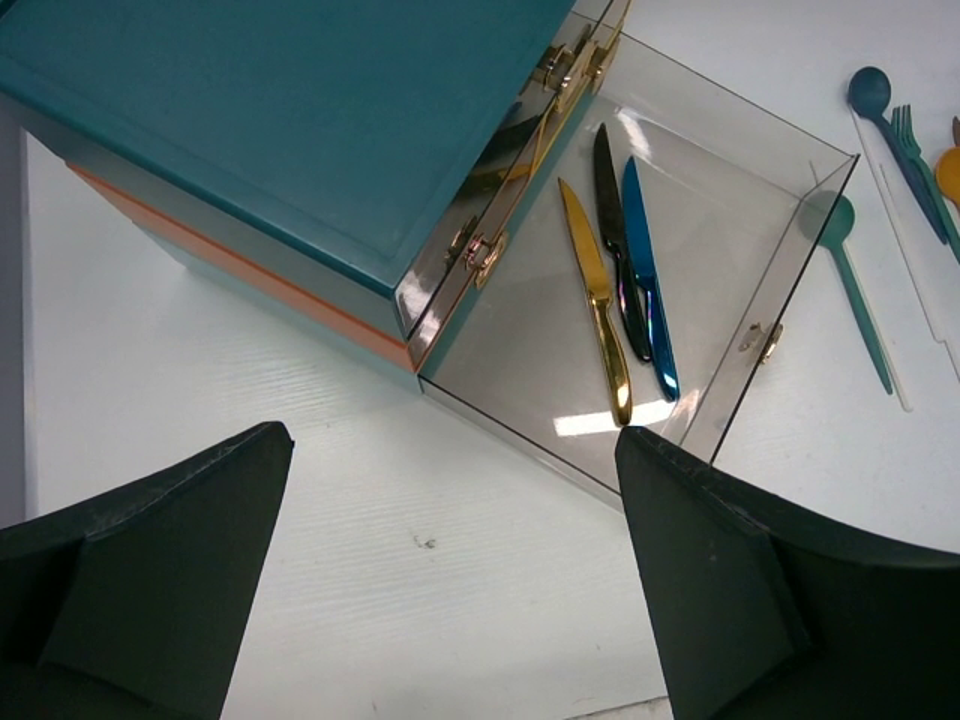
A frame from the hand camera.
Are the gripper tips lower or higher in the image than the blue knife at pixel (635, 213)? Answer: Lower
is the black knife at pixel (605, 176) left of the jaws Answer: No
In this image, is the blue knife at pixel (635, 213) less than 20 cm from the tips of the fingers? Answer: No
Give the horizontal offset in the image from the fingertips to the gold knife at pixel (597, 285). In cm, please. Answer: right 10.4
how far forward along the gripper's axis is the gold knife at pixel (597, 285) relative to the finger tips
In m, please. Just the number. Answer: 0.276
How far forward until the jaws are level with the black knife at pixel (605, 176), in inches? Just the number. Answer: 14.4
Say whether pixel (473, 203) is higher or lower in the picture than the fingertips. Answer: Higher
